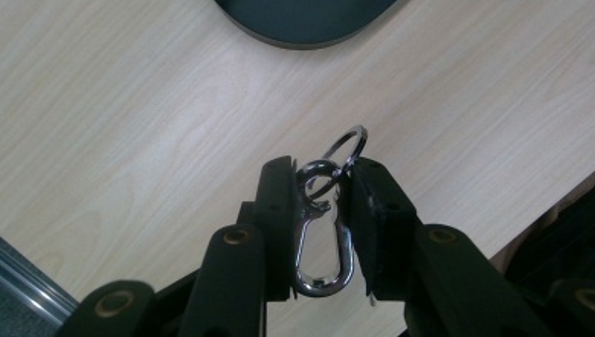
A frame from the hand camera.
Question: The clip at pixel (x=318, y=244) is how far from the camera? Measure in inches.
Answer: 10.5 in

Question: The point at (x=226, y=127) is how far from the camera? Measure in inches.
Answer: 9.8 in

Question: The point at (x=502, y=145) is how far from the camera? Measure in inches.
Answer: 10.2 in

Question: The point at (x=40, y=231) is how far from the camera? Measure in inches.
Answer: 10.2 in

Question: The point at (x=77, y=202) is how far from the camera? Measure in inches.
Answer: 10.1 in

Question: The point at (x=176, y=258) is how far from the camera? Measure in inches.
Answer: 10.5 in

